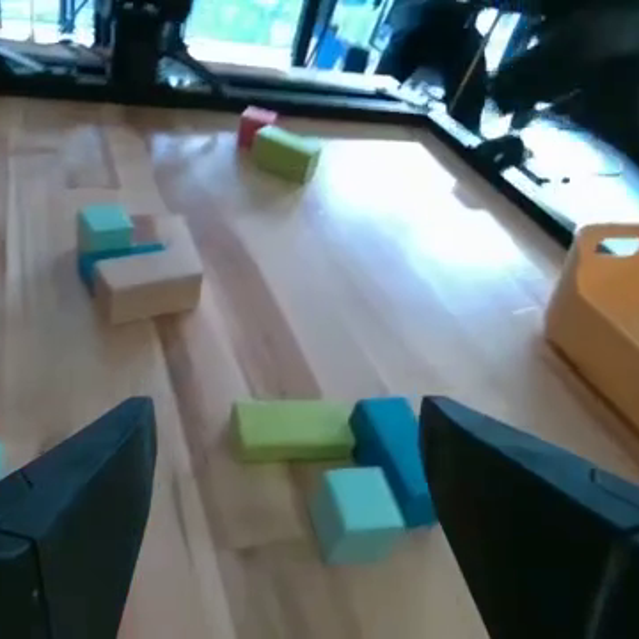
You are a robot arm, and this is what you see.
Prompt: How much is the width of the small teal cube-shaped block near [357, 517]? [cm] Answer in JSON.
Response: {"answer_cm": 3.7}

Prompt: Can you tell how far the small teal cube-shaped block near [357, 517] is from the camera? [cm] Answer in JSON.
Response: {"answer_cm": 24.7}

